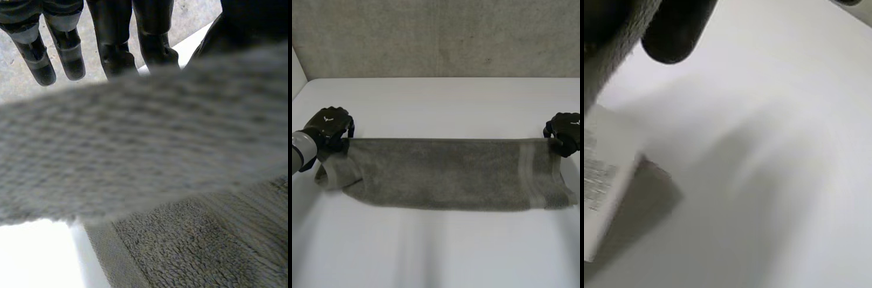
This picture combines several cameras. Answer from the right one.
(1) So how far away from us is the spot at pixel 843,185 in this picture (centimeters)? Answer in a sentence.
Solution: The camera sees the spot at pixel 843,185 at a depth of 27.4 centimeters.
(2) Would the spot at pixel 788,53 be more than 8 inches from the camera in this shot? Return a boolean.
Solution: true
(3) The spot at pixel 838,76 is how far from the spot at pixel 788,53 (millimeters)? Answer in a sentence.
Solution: The distance of the spot at pixel 788,53 from the spot at pixel 838,76 is about 48 millimeters.
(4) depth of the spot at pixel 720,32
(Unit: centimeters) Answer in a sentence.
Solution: Seen from the camera, the spot at pixel 720,32 lies at a depth of 34.6 centimeters.
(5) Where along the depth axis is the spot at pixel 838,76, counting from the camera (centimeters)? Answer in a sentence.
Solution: The z-distance from the camera to the spot at pixel 838,76 is 39.3 centimeters.
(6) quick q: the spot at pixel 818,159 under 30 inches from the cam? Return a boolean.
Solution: true
